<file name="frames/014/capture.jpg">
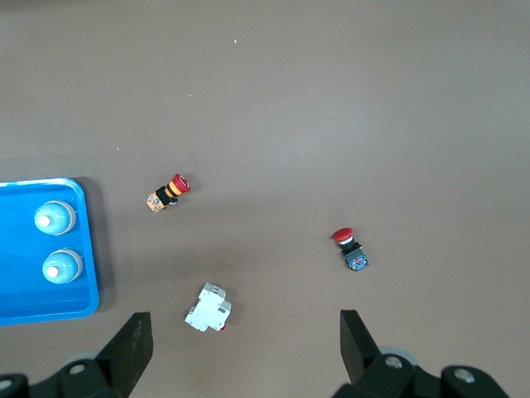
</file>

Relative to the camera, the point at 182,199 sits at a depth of 24 in.
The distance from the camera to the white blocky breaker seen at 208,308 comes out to 23 in.
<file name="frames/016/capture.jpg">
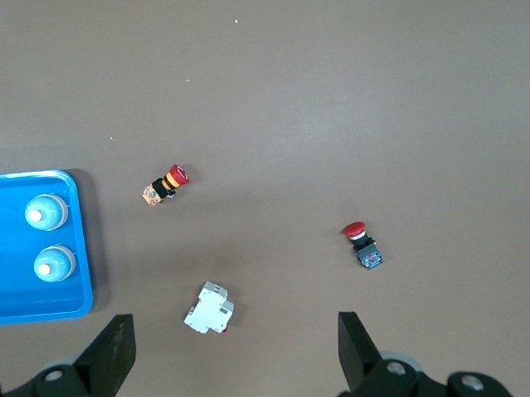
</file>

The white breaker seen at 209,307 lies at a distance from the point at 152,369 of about 7 in.
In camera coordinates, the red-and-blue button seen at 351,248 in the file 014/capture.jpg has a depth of 24 in.
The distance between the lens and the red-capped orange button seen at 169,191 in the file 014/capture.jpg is 23 in.
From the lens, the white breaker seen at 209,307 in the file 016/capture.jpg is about 24 in away.
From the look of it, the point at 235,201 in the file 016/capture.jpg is 24 in from the camera.
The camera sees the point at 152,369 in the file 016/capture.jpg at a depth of 26 in.
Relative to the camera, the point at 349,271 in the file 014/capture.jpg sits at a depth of 25 in.
